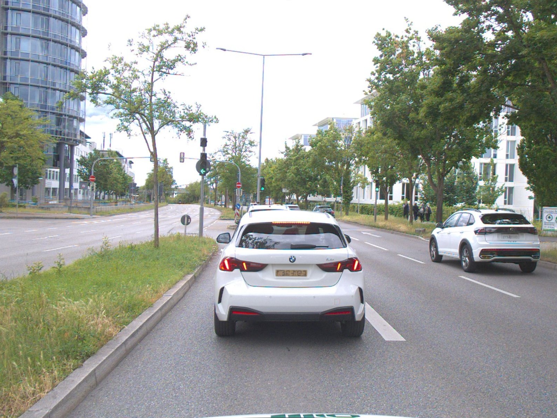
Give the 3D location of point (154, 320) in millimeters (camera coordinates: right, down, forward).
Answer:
(-1564, 1337, 7121)

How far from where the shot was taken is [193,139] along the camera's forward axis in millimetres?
14878

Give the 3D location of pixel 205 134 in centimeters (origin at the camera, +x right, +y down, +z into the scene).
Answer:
(-289, -281, 2228)

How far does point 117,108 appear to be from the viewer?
14.0 metres

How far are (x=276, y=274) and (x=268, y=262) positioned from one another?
0.19m

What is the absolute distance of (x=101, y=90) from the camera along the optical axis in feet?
50.1

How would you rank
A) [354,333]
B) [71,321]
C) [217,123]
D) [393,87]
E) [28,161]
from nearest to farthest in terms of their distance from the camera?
[71,321] < [354,333] < [217,123] < [393,87] < [28,161]

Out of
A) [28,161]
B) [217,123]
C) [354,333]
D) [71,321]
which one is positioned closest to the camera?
[71,321]

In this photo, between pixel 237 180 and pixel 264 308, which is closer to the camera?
pixel 264 308

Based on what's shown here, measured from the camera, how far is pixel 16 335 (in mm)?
5244

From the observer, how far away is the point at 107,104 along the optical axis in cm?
1374

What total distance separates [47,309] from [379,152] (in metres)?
33.8

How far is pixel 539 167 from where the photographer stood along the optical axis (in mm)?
33383

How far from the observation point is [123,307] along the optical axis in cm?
734

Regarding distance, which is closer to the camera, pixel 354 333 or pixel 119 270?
pixel 354 333

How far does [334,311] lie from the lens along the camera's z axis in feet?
19.9

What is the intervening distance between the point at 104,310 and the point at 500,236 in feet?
30.6

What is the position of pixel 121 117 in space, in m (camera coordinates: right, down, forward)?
(-4.41, -2.45, 15.86)

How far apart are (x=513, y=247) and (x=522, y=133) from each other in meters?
22.9

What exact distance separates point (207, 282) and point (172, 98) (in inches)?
230

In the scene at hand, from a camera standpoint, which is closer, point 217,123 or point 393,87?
point 217,123

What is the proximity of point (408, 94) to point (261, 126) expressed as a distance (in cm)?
1158

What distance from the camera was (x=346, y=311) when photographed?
6.17 meters
